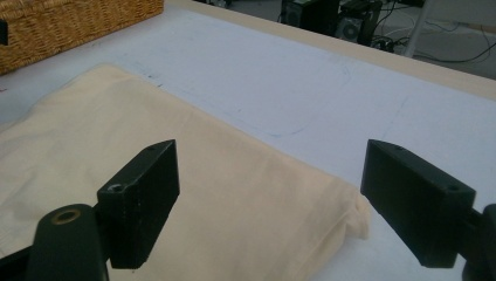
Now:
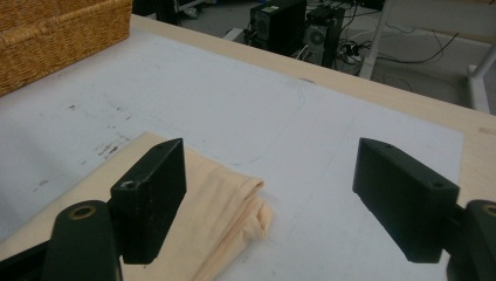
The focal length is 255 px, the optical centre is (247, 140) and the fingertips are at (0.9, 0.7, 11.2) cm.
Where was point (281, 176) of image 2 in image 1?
[325, 150]
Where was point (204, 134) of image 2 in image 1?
[239, 103]
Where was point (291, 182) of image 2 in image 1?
[338, 156]
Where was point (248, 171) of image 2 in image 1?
[288, 144]
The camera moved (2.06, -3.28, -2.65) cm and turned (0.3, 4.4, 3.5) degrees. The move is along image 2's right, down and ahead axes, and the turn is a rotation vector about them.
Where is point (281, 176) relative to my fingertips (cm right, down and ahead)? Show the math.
Same point in image 1: (325, 150)
Lens distortion: small
Corrected for the turn = (325, 150) rotated by (-0.3, -4.4, -3.5) degrees = (305, 147)
Disparity in y = 147 − 176 = -29 px
Pixels from centre = 147 − 140 = 7 px
Depth = (focal length × move down − pixels from centre × move ahead) / disparity = (255 × (-3.28) − 7 × (-2.65)) / (-29) = (-836.4 − (-18.55)) / (-29) = -817.85 / (-29) = 28.2 cm
Right of the camera = (x − centre x) × depth / focal length = (281 − 247) × 28.2 / 255 = 3.8 cm
Down from the camera = (y − centre y) × depth / focal length = (176 − 140) × 28.2 / 255 = 4.0 cm
From the fingertips = (right, down, depth) − fingertips = (3.8, 4.0, 28.2) − (0.9, 0.7, 11.2) = (2.9, 3.3, 17.0) cm
Between the fingers? no
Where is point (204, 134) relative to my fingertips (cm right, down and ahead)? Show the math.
Same point in image 1: (239, 103)
Lens distortion: small
Corrected for the turn = (239, 103) rotated by (-0.3, -4.4, -3.5) degrees = (217, 105)
Disparity in y = 105 − 134 = -29 px
Pixels from centre = 105 − 140 = -35 px
Depth = (focal length × move down − pixels from centre × move ahead) / disparity = (255 × (-3.28) − (-35) × (-2.65)) / (-29) = (-836.4 − 92.75) / (-29) = -929.15 / (-29) = 32.0 cm
Right of the camera = (x − centre x) × depth / focal length = (204 − 247) × 32.0 / 255 = -5.4 cm
Down from the camera = (y − centre y) × depth / focal length = (134 − 140) × 32.0 / 255 = -0.8 cm
From the fingertips = (right, down, depth) − fingertips = (-5.4, -0.8, 32.0) − (0.9, 0.7, 11.2) = (-6.3, -1.5, 20.8) cm
Between the fingers? no
